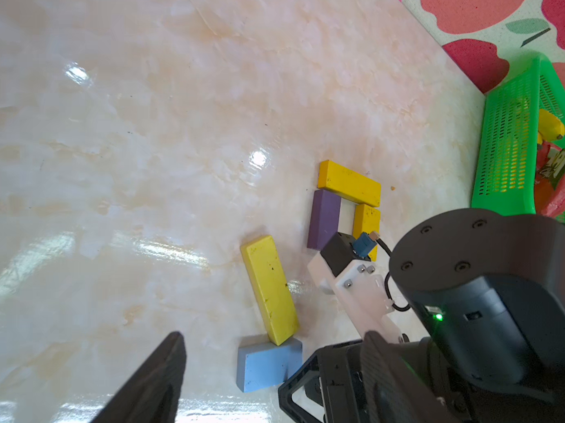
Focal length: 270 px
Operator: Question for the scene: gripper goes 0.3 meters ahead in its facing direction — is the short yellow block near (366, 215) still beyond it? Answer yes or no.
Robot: no
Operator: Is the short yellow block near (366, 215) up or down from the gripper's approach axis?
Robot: down
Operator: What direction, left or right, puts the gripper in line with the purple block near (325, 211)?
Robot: right
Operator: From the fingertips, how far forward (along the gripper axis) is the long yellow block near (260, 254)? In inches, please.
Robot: 5.2 inches
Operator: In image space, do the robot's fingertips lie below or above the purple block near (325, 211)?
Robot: below
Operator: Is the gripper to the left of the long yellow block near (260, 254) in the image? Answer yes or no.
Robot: no
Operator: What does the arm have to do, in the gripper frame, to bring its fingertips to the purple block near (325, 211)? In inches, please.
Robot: right 2.1 inches / down 2.5 inches / forward 7.5 inches
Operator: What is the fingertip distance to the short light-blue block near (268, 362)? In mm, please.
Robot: 167 millimeters
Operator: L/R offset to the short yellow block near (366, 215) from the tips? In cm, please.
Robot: right 10.8 centimeters
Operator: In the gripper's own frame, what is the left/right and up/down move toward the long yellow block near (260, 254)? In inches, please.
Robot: left 0.6 inches / down 2.8 inches
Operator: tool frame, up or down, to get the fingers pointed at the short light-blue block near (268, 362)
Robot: down
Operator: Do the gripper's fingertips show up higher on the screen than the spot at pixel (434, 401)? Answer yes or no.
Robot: yes
